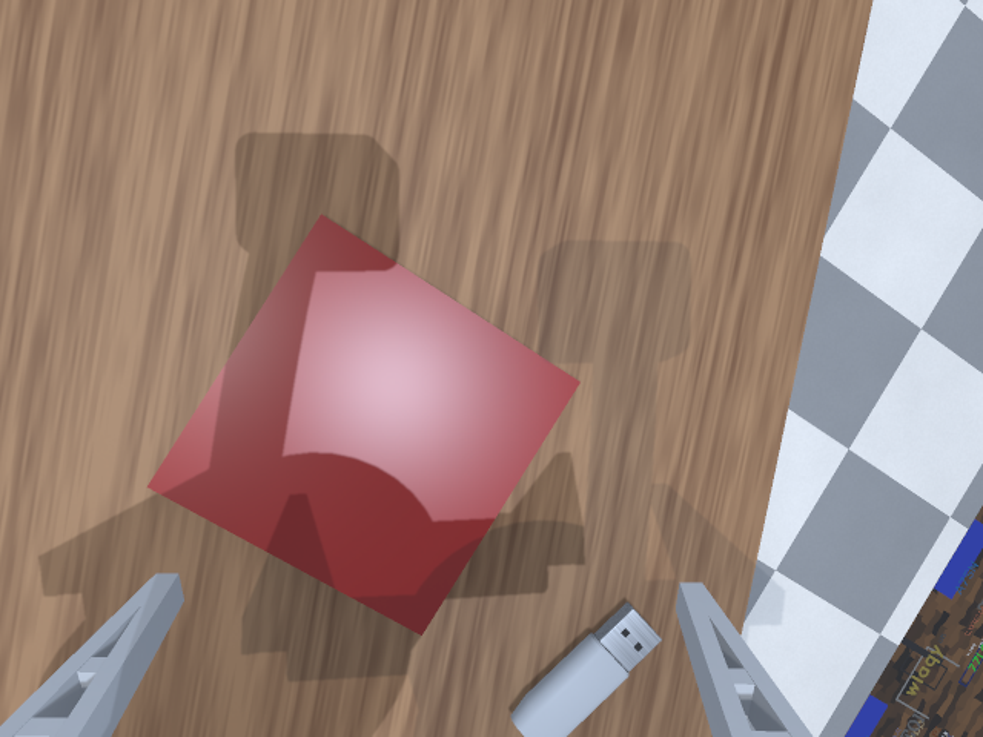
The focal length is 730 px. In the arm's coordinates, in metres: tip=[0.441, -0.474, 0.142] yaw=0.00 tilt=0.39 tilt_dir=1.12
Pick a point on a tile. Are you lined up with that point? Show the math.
Tile: pixel (366, 429)
Spot straight below the gripper: (408, 495)
Offset right in the picture ≈ -0.009 m
Offset up in the picture ≈ 0.017 m
Picture right, in the arm's axes = (cos(yaw), sin(yaw)) = (cos(0.00), sin(0.00)) = (1.000, 0.000)
Picture up, in the arm's axes = (-sin(yaw), cos(yaw)) = (0.000, 1.000)
Move = offset right * picture right + offset up * picture up = -0.009 * (1.000, 0.000) + 0.017 * (0.000, 1.000) = (-0.009, 0.017) m
Goal = tip + move = (0.441, -0.474) + (-0.009, 0.017) = (0.432, -0.457) m
Distance to move = sqrt((-0.009)^2 + 0.017^2) = 0.019 m
Lined up (within 0.02 m)? 0.019 < 0.02, so yes
